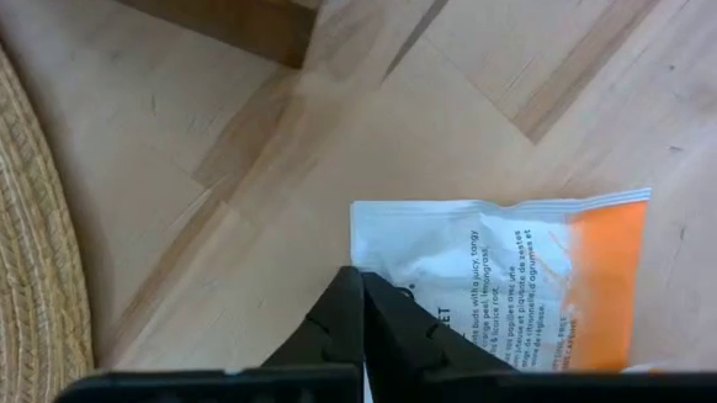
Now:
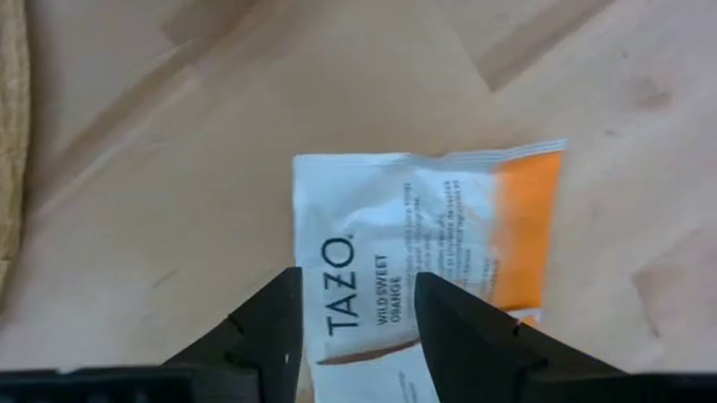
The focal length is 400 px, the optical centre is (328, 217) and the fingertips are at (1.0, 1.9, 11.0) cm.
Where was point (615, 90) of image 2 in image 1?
[667, 105]
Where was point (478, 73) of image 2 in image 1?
[517, 129]
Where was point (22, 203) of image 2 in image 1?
[95, 365]
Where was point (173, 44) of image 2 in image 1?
[204, 187]
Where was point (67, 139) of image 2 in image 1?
[123, 303]
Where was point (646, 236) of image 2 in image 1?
out of view
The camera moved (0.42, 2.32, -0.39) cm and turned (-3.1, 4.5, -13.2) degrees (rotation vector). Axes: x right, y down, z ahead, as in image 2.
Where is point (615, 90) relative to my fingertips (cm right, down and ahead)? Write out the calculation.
Match in image 1: (667, 105)
Lens distortion: small
With the camera's turn undone = (667, 105) rotated by (3.1, -4.5, 13.2) degrees = (637, 163)
Shift in y = 163 − 90 = 73 px
Pixels from centre = 163 − 217 = -54 px
Depth = (focal length × move down − pixels from centre × move ahead) ÷ shift = (400 × 2.32 − (-54) × (-0.39)) ÷ 73 = (928 − 21.06) ÷ 73 = 906.94 ÷ 73 = 12.4 cm
Right of the camera = (x − centre x) × depth ÷ focal length = (615 − 328) × 12.4 ÷ 400 = 8.9 cm
Down from the camera = (y − centre y) × depth ÷ focal length = (90 − 217) × 12.4 ÷ 400 = -3.9 cm
From the fingertips = (right, down, depth) − fingertips = (8.9, -3.9, 12.4) − (1.0, 1.9, 11.0) = (7.9, -5.8, 1.4) cm
If I closed now, would that point be between the fingertips? no
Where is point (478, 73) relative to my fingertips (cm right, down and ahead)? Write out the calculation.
Match in image 1: (517, 129)
Lens distortion: small
With the camera's turn undone = (517, 129) rotated by (3.1, -4.5, 13.2) degrees = (499, 151)
Shift in y = 151 − 73 = 78 px
Pixels from centre = 151 − 217 = -66 px
Depth = (focal length × move down − pixels from centre × move ahead) ÷ shift = (400 × 2.32 − (-66) × (-0.39)) ÷ 78 = (928 − 25.74) ÷ 78 = 902.26 ÷ 78 = 11.6 cm
Right of the camera = (x − centre x) × depth ÷ focal length = (478 − 328) × 11.6 ÷ 400 = 4.3 cm
Down from the camera = (y − centre y) × depth ÷ focal length = (73 − 217) × 11.6 ÷ 400 = -4.2 cm
From the fingertips = (right, down, depth) − fingertips = (4.3, -4.2, 11.6) − (1.0, 1.9, 11.0) = (3.3, -6.1, 0.6) cm
If I closed now, would that point be between the fingertips? no
